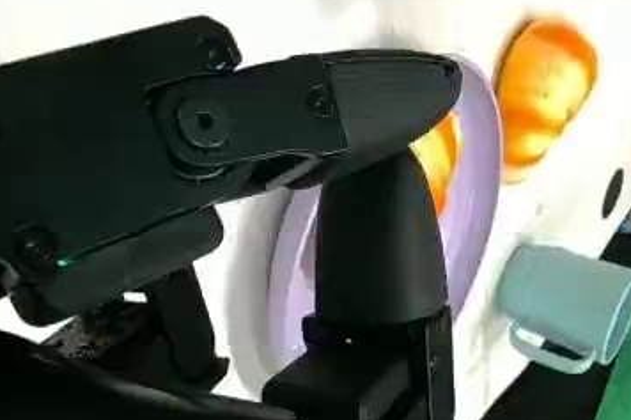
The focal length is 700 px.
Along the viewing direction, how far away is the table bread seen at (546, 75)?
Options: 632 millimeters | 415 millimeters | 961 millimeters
415 millimeters
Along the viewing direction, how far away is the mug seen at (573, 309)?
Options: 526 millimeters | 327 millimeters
526 millimeters
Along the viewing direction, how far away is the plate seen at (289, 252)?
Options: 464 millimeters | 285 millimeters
285 millimeters
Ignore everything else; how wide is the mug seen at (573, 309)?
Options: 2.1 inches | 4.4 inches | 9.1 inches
4.4 inches
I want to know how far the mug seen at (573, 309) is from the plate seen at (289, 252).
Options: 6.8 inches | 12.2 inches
12.2 inches
